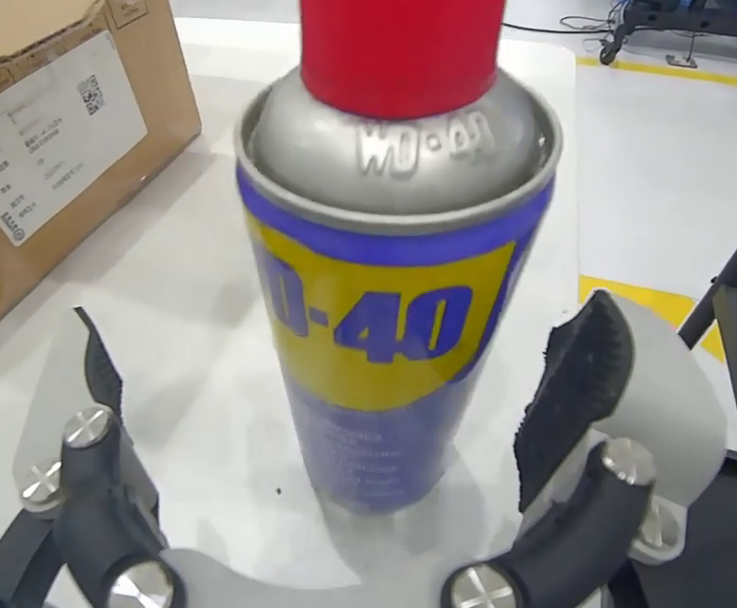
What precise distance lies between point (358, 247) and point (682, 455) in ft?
0.207

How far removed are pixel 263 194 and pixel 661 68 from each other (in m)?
2.524

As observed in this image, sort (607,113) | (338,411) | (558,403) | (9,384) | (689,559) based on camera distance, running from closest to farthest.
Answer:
(558,403), (338,411), (9,384), (689,559), (607,113)

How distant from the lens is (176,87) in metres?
0.335

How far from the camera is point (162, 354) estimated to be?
238 millimetres

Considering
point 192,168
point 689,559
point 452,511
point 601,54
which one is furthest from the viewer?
point 601,54

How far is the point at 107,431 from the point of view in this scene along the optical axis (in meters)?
0.076

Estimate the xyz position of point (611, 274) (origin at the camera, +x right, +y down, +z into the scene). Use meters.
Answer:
(0.599, -0.070, 1.152)

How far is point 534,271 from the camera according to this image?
0.276m

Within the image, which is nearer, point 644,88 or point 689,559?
point 689,559

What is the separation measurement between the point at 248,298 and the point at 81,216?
13.3 cm

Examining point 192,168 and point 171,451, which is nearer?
point 171,451

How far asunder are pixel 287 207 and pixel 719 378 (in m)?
1.168

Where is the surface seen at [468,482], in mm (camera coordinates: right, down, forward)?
(41, 77, 197)

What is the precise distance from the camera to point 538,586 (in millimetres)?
61

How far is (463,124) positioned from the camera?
7.1cm

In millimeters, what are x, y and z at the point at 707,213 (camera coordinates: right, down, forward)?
(959, -253, 1301)

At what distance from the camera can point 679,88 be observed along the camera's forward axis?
1.841m

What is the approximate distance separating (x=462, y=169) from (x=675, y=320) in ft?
3.932

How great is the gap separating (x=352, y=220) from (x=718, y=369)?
1169mm

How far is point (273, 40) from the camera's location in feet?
1.689

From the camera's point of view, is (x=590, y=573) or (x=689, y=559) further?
(x=689, y=559)

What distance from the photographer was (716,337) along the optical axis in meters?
1.033
